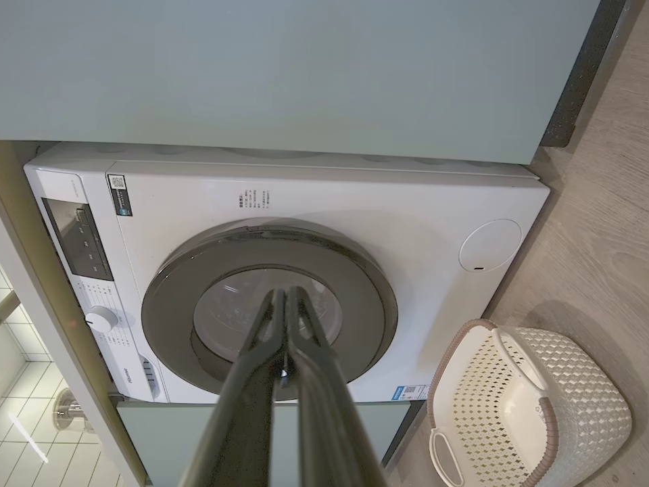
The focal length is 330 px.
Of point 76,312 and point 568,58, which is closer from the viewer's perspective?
point 568,58

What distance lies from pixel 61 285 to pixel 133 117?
15.54 inches

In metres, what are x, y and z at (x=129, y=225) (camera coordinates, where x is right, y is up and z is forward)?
(-0.316, 0.029, 0.501)

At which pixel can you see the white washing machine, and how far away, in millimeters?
[380, 202], 541 millimeters

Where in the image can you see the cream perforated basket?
(529, 405)

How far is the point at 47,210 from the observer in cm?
48.6

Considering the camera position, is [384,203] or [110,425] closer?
[384,203]

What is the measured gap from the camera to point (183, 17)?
1.218ft

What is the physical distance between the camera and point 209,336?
2.180 feet

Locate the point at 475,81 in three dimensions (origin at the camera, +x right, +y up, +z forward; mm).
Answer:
(205, 220, 467)

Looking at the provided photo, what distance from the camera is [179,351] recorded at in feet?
2.11

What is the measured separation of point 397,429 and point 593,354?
2.056ft

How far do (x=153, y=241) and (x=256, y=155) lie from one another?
0.738 feet

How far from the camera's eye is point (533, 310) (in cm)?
65.6

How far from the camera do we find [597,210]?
533 millimetres

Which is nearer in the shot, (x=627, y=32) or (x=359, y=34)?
(x=359, y=34)

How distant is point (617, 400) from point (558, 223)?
0.934ft

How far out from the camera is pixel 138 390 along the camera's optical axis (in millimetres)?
739

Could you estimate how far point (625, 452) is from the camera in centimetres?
47.2
